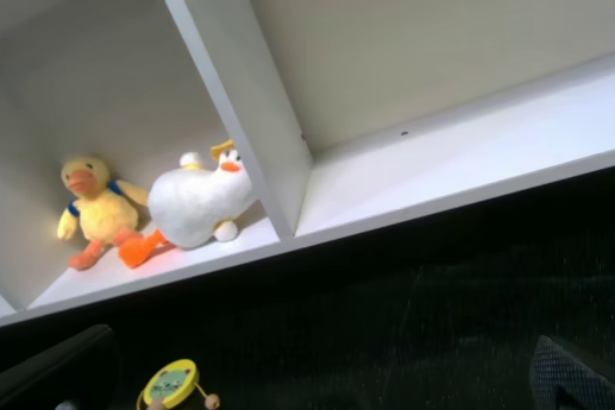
How far is it from the fingertips to the white plush duck seen at (201, 197) in cm?
Answer:
27.2
How far is it from the fingertips to the yellow plush duck seen at (104, 209) in cm?
Answer:
42.4
